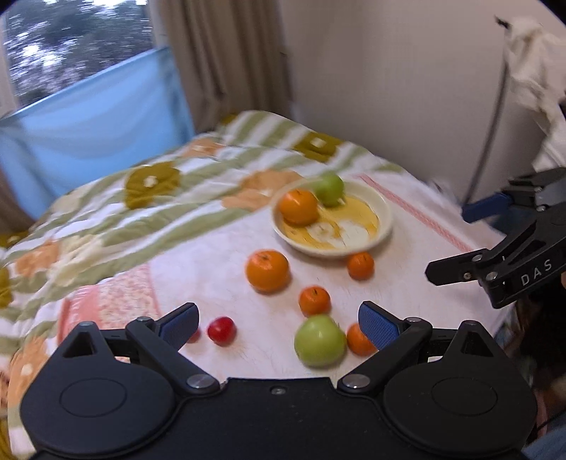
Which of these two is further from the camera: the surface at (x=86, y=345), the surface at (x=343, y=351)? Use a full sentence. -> Of the surface at (x=86, y=345) and the surface at (x=343, y=351), the more distant from the viewpoint is the surface at (x=343, y=351).
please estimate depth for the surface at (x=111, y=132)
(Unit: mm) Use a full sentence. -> Measured from the camera, the surface at (x=111, y=132) is 1134 millimeters away.
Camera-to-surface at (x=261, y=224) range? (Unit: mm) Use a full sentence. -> From the viewpoint of this photo, the surface at (x=261, y=224) is 450 millimeters away.
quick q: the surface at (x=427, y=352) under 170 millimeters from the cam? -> yes
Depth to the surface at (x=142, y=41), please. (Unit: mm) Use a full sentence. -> The z-distance from the camera to the surface at (x=142, y=41) is 963 millimeters.
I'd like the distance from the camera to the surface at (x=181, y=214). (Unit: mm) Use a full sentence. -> The distance from the camera to the surface at (x=181, y=214) is 800 millimeters.
